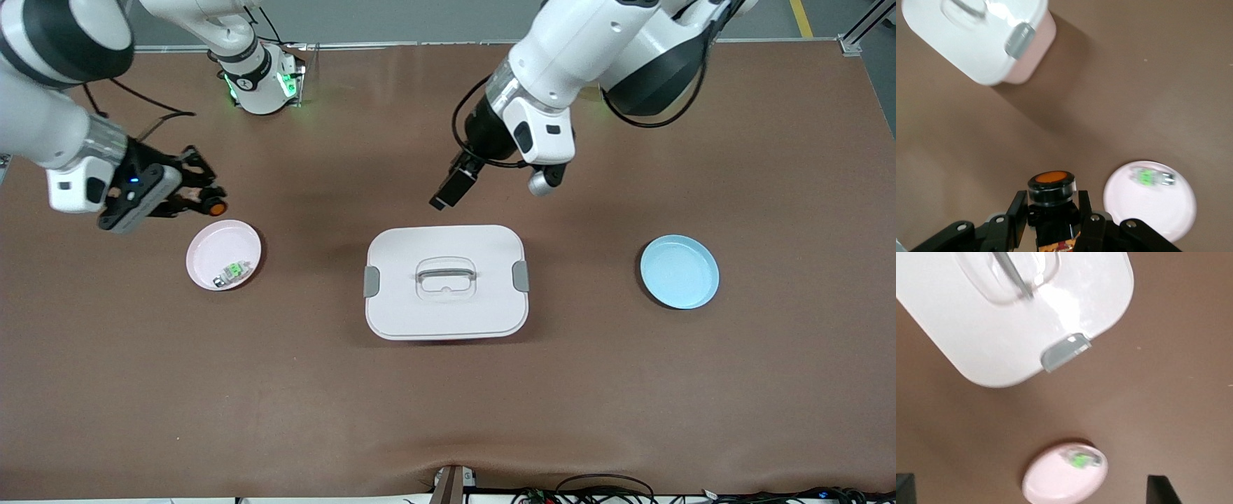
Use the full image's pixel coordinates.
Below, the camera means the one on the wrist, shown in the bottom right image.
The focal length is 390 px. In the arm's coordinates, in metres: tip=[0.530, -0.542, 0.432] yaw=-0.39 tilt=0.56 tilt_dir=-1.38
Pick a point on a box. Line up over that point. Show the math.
Box: pixel (911, 283)
Going straight down, the gripper lands at: (951, 272)
Gap right in the picture ≈ -0.039 m
Gap up in the picture ≈ -0.007 m
Picture right, in the arm's axes = (cos(yaw), sin(yaw)) = (cos(-0.39), sin(-0.39)) = (0.925, -0.380)
Picture up, in the arm's axes = (-sin(yaw), cos(yaw)) = (0.380, 0.925)
Move = gap right × picture right + gap up × picture up = -0.039 × (0.925, -0.380) + (-0.007) × (0.380, 0.925) = (-0.039, 0.008) m
New position = tip + move = (0.530, -0.542) + (-0.039, 0.008) = (0.491, -0.534) m
Length of the move = √((-0.039)² + 0.008²) = 0.040 m
Already lined up (within 0.02 m)? 0.040 ≥ 0.02, so no
